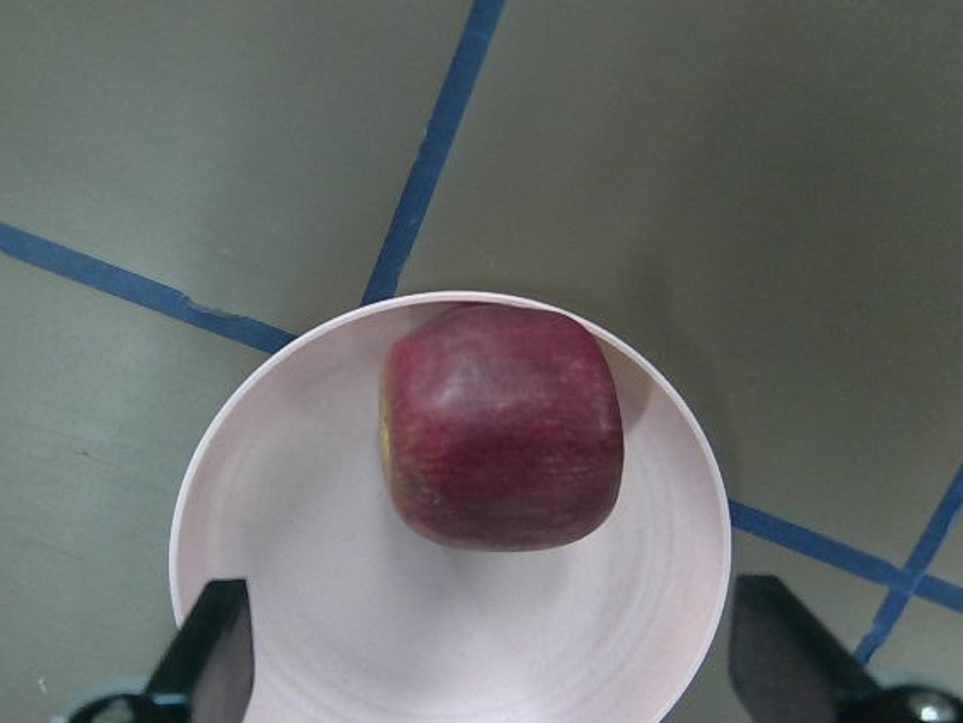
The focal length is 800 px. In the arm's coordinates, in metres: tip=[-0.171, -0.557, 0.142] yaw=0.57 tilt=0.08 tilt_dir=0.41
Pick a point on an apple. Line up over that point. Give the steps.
Apple: pixel (502, 429)
Where the gripper would land: (459, 495)
Offset right in the picture ≈ 0.012 m
Offset up in the picture ≈ 0.019 m
Picture right, in the arm's axes = (cos(yaw), sin(yaw)) = (cos(0.57), sin(0.57)) = (0.842, 0.540)
Picture up, in the arm's axes = (-sin(yaw), cos(yaw)) = (-0.540, 0.842)
Move = offset right · picture right + offset up · picture up = 0.012 · (0.842, 0.540) + 0.019 · (-0.540, 0.842) = (0.000, 0.022) m
New position = tip + move = (-0.171, -0.557) + (0.000, 0.022) = (-0.171, -0.535) m
Length of the move = √(0.000² + 0.022²) = 0.022 m
Lined up to begin with (within 0.02 m)? 0.022 ≥ 0.02, so no
